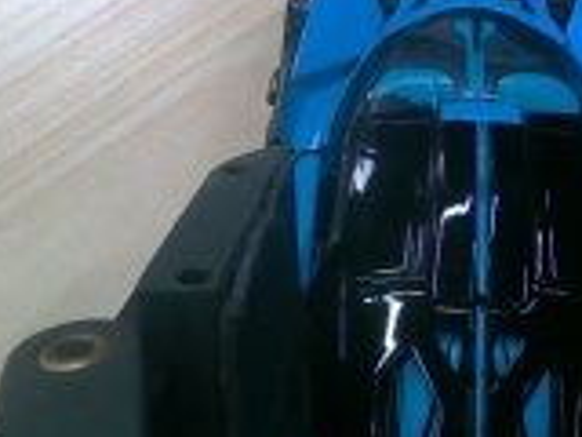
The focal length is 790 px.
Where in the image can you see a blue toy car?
(474, 89)

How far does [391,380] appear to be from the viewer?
0.277ft

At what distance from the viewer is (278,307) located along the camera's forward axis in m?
0.083

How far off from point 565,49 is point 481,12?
0.015 m

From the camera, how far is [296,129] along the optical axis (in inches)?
4.32

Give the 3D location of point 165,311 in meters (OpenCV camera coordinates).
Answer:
(-0.011, 0.008, 0.071)

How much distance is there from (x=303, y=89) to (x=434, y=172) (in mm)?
30

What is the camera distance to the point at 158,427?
65 millimetres

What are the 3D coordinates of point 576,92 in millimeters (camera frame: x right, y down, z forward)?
(41, -18, 108)

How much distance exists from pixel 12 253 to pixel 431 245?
84 mm

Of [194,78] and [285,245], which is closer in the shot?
[285,245]

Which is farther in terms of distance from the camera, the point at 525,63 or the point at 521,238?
the point at 525,63

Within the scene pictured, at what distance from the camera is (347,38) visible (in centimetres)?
12.2

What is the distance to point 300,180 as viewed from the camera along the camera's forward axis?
0.342ft

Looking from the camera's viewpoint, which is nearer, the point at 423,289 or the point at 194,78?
the point at 423,289

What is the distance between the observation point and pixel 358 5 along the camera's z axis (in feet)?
0.418

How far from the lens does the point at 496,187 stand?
0.090 meters

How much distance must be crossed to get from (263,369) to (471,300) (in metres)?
0.023
